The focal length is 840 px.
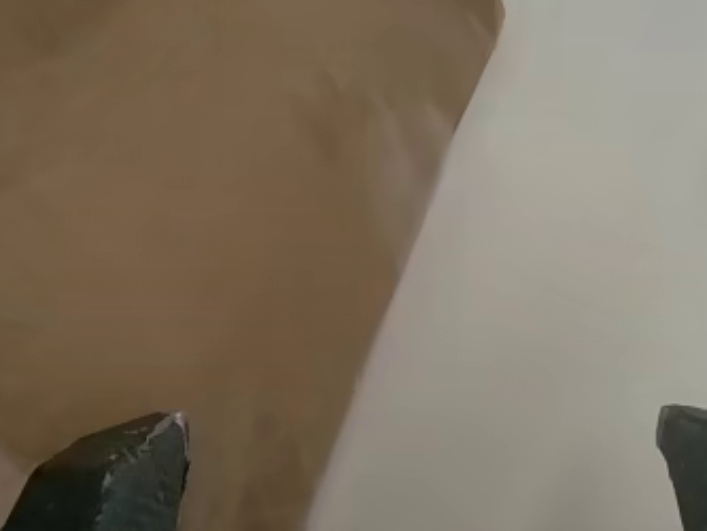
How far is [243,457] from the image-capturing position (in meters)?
0.134

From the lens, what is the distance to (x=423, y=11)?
0.200m

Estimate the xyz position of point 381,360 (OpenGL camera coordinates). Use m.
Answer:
(0.006, -0.019, -0.163)

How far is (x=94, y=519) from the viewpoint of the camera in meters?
0.069

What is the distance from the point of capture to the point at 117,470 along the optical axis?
7.7 centimetres

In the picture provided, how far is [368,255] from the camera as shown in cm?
16.5

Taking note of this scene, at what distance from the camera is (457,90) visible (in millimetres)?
204

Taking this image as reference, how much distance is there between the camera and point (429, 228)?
7.84 inches

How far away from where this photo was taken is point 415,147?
0.612 feet

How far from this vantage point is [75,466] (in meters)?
0.079
